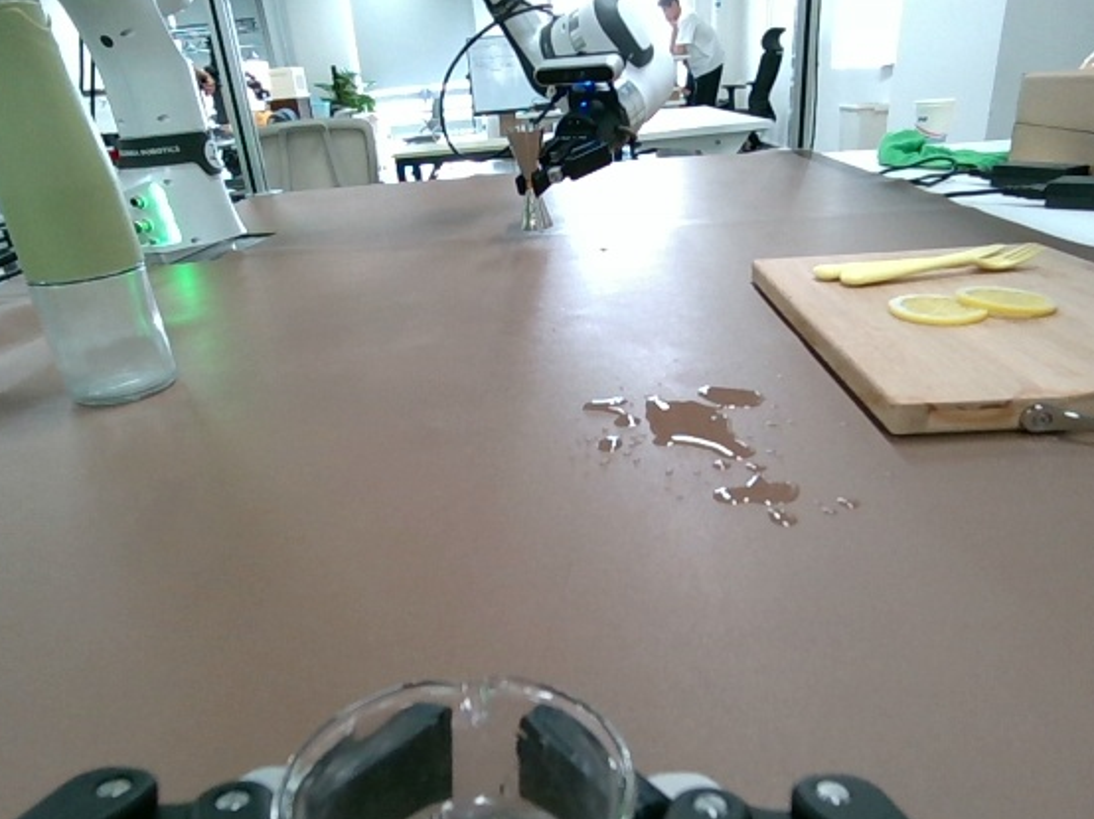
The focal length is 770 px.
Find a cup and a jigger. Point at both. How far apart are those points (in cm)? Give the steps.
Cup: pixel (474, 800), depth ≈ 13.9 cm
Jigger: pixel (524, 139), depth ≈ 95.6 cm
Offset across the image ≈ 45.8 cm
Depth offset = 95.6 − 13.9 = 81.7 cm
Total distance = √(offset across the image² + depth offset²) = √(45.8² + 81.7²) = 93.7 cm
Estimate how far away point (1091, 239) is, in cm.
73.0
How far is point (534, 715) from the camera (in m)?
0.137
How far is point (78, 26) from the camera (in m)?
0.881
